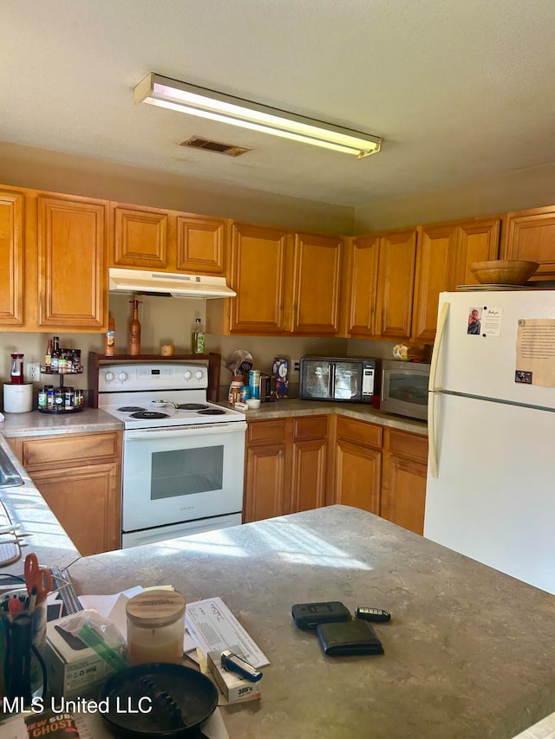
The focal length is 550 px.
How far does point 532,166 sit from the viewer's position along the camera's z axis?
3.21 metres

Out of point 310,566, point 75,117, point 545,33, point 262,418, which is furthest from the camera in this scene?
point 262,418

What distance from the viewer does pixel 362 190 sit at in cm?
395

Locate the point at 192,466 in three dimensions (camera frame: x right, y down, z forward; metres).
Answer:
(-0.51, 0.58, 3.30)

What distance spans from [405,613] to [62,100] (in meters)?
2.49

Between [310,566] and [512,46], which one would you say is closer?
[310,566]

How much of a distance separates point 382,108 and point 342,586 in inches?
79.4

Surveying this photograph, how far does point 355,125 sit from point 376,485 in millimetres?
2125

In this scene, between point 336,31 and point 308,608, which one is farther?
point 336,31

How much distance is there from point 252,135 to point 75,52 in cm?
101

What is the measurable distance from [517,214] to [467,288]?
54 centimetres

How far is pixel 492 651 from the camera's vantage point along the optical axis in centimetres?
105

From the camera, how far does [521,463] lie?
2520 mm

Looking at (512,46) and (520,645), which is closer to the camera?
(520,645)

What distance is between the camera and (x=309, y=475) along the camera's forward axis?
3.82 metres

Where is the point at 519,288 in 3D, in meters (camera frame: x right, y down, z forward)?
(1.20, -0.40, 2.74)

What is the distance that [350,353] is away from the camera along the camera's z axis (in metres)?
4.62

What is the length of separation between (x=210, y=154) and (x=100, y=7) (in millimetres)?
1496

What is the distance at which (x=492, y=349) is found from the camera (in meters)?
2.62

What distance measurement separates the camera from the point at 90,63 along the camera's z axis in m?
2.10

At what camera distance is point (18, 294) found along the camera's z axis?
297cm

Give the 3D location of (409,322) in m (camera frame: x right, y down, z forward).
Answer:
(0.85, -0.30, 3.56)

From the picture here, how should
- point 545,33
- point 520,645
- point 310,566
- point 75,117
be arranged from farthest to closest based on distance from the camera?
1. point 75,117
2. point 545,33
3. point 310,566
4. point 520,645
